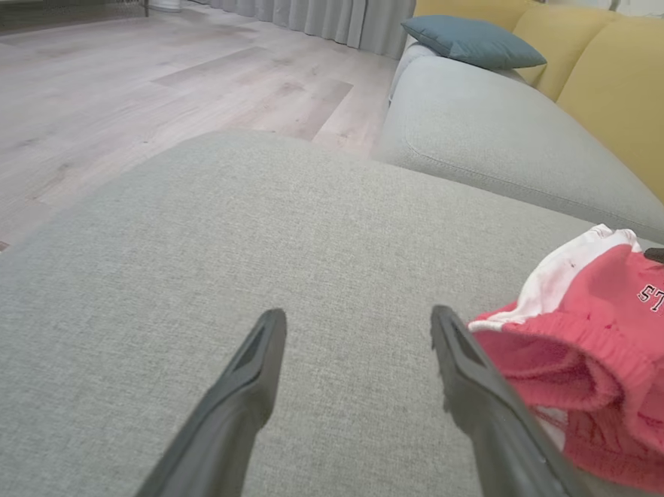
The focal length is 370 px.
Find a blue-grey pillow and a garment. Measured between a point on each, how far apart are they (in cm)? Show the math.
Blue-grey pillow: pixel (467, 40), depth ≈ 143.3 cm
Garment: pixel (622, 350), depth ≈ 14.5 cm
Difference across the image ≈ 106.0 cm
Depth difference = 143.3 − 14.5 = 128.8 cm
Straight-line distance = √(difference across the image² + depth difference²) = √(106.0² + 128.8²) = 166.8 cm
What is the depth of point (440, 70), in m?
1.130
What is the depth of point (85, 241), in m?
0.241
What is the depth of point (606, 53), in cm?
114.5
